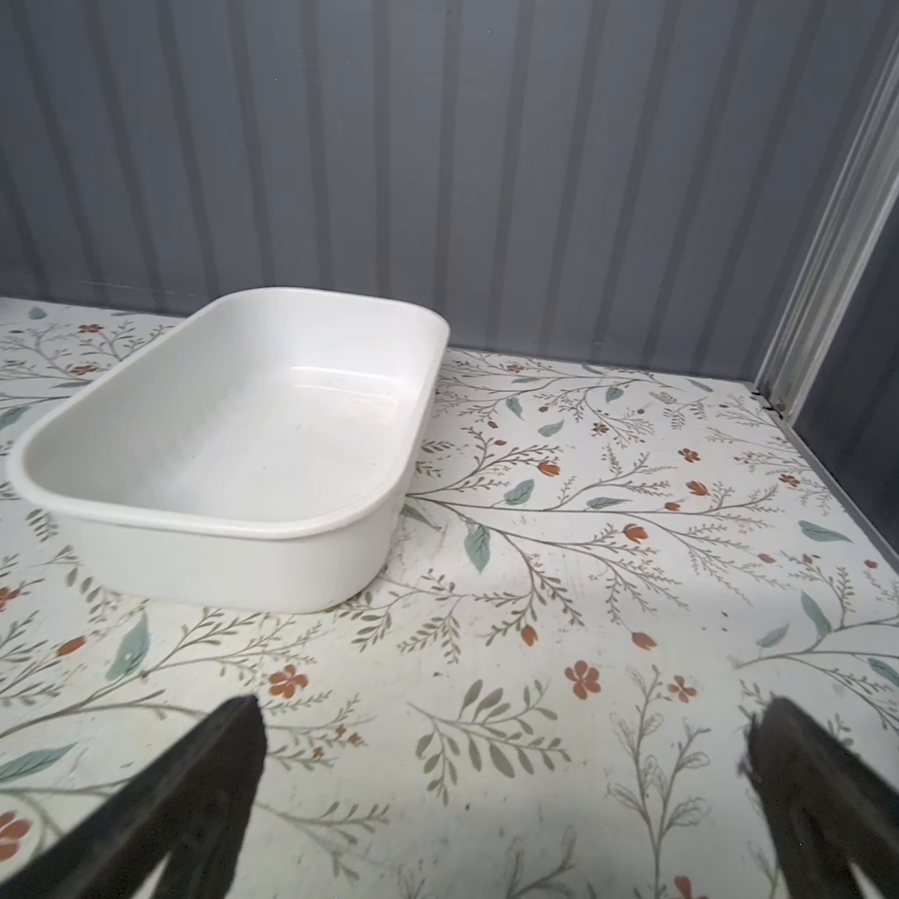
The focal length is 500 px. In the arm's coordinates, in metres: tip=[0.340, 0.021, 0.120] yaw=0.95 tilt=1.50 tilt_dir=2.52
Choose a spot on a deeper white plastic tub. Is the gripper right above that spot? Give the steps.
Deeper white plastic tub: pixel (219, 476)
Where the gripper would land: below the image
Error right in the image ≈ -0.159 m
Error up in the image ≈ 0.195 m
Image right, in the arm's axes = (cos(yaw), sin(yaw)) = (cos(0.95), sin(0.95)) = (0.582, 0.813)
Image up, in the arm's axes = (-sin(yaw), cos(yaw)) = (-0.813, 0.582)
Move = error right × image right + error up × image up = -0.159 × (0.582, 0.813) + 0.195 × (-0.813, 0.582) = (-0.251, -0.016) m
New position = tip + move = (0.340, 0.021) + (-0.251, -0.016) = (0.089, 0.005) m
Distance to move = √((-0.251)² + (-0.016)²) = 0.252 m
Lined up (within 0.02 m)? 0.252 ≥ 0.02, so no
